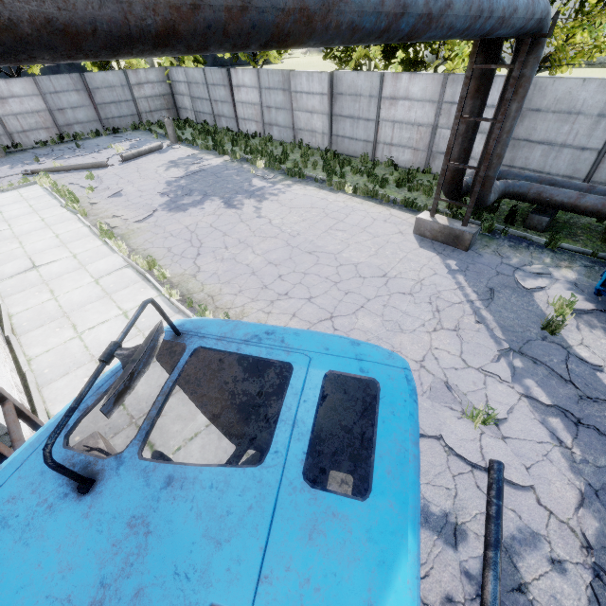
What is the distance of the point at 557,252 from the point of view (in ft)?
28.8

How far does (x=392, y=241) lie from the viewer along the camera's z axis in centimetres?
952

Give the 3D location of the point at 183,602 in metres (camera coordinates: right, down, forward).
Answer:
(-0.49, 1.24, 1.25)

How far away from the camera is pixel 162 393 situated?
6.07 feet

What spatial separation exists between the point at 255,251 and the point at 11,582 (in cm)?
852

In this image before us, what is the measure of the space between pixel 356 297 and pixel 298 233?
12.3 ft

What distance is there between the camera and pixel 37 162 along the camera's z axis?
17.7 metres

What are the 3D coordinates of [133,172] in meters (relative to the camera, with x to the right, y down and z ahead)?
(-8.79, -6.77, 15.76)

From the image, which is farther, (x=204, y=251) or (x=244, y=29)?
(x=204, y=251)

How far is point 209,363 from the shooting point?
2902 mm

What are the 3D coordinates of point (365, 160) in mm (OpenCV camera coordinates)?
(3166, -7275, 15469)

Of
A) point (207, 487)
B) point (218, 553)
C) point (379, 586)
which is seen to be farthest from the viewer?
point (207, 487)

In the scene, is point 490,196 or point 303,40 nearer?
point 303,40

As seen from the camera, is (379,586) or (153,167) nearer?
(379,586)

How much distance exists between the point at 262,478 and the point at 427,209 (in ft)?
37.5

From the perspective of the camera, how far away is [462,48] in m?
12.6

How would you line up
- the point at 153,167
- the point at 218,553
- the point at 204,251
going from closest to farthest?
1. the point at 218,553
2. the point at 204,251
3. the point at 153,167

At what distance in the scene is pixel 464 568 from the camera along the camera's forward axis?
143 inches

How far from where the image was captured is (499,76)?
10797mm

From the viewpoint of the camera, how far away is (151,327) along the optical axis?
22.9ft

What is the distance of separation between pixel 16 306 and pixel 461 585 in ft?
34.6

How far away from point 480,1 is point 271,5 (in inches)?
147

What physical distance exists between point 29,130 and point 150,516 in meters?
29.0
